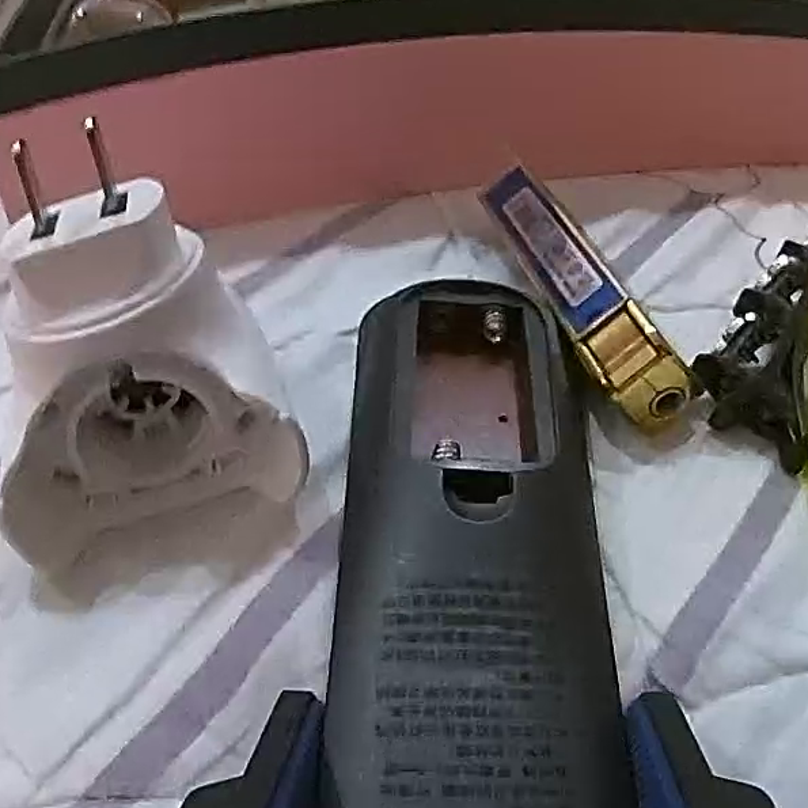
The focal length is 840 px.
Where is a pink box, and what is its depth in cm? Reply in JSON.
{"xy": [436, 117], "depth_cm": 20.9}
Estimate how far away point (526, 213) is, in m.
0.187
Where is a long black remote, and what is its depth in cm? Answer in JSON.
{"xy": [477, 667], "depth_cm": 11.1}
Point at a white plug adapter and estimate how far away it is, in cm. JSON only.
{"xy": [144, 409], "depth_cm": 13.5}
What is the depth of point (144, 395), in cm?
13.4
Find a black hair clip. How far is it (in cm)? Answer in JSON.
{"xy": [762, 348], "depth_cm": 17.4}
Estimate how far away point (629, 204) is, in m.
0.225
